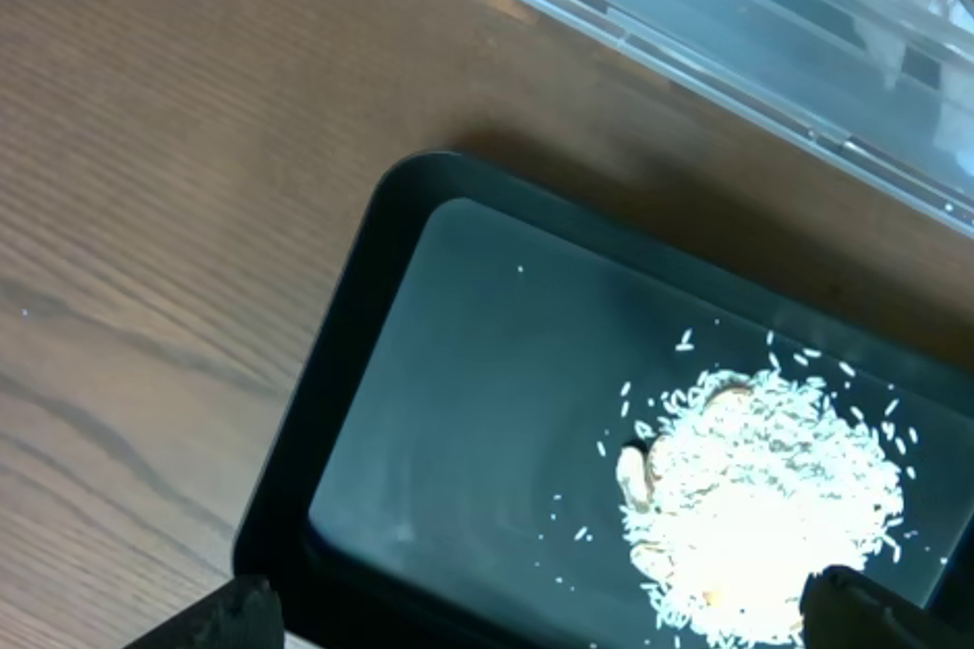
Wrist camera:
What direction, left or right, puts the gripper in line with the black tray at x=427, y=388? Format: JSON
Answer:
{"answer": "left"}
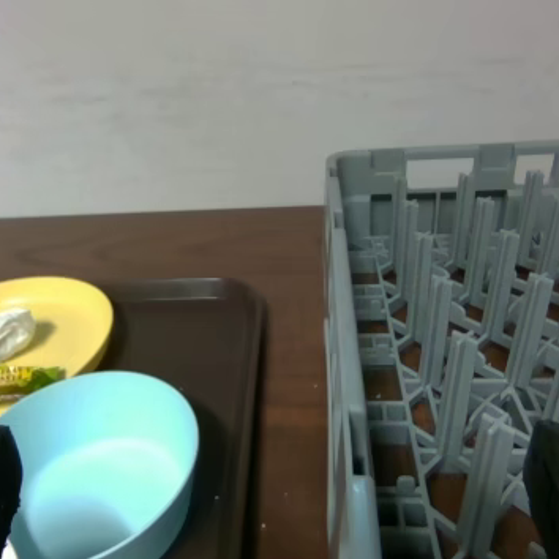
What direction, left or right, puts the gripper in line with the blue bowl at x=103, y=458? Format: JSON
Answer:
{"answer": "left"}
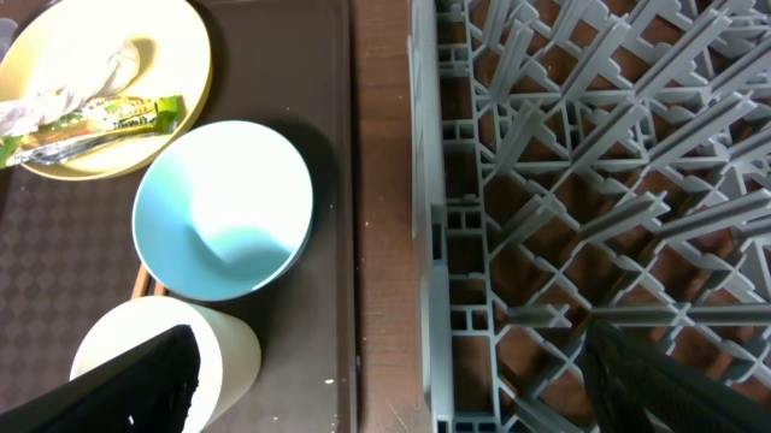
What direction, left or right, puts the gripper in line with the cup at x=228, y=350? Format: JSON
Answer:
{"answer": "left"}
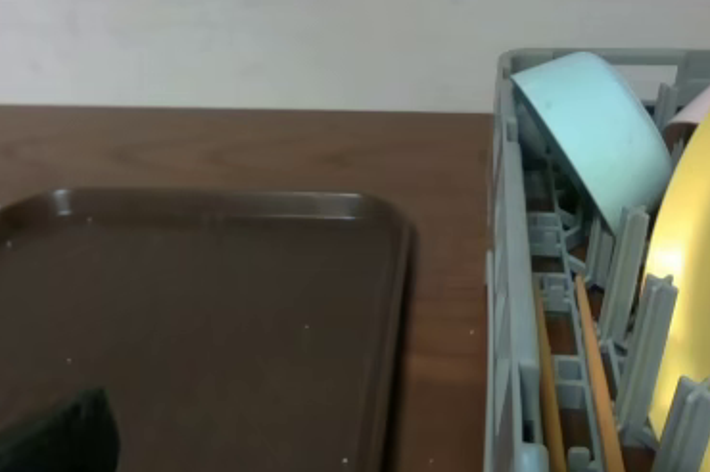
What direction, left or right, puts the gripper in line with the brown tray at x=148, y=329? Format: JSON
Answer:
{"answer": "left"}
